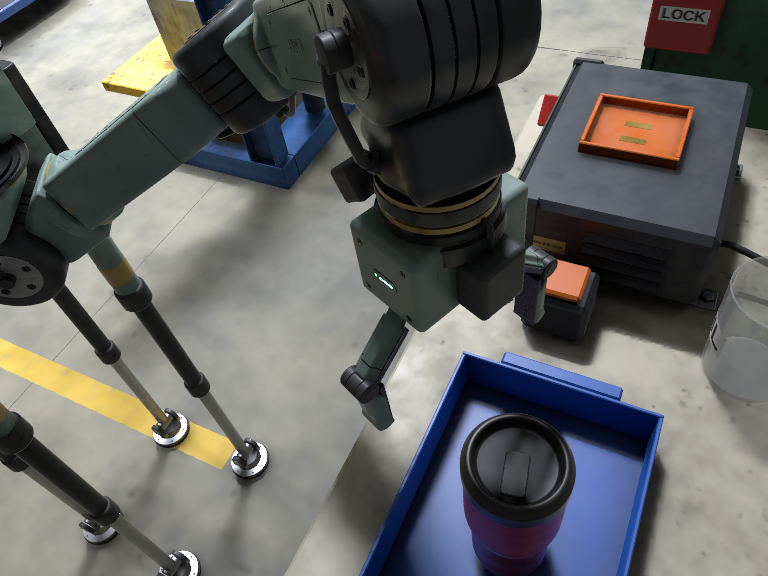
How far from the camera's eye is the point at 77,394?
1801mm

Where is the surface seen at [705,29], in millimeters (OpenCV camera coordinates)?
(485, -390, 939)

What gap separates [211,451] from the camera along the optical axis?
1633mm

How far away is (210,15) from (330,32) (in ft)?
6.058

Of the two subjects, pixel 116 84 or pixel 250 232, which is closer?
pixel 250 232

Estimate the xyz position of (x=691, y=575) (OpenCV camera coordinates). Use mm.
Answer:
(268, 251, 543)

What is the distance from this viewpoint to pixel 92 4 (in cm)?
351.4

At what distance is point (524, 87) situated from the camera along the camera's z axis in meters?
2.513

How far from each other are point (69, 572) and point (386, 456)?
48.06 inches

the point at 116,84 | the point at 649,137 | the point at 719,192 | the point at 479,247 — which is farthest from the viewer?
the point at 116,84

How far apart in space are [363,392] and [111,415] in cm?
160.0

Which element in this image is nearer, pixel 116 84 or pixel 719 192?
pixel 719 192

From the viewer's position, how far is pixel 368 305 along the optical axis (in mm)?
1886

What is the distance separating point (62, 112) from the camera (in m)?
2.808

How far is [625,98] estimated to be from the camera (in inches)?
30.19

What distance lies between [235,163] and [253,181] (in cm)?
9.1

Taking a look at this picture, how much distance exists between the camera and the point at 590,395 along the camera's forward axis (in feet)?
1.988

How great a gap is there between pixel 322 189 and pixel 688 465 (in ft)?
5.938

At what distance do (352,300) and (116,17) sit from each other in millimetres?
2495

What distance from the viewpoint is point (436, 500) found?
0.608m

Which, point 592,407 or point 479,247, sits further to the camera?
point 592,407

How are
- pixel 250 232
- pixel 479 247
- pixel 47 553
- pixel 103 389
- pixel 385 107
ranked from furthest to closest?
pixel 250 232 > pixel 103 389 > pixel 47 553 > pixel 479 247 > pixel 385 107

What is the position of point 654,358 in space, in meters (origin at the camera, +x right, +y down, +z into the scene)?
(0.297, 0.077, 0.684)
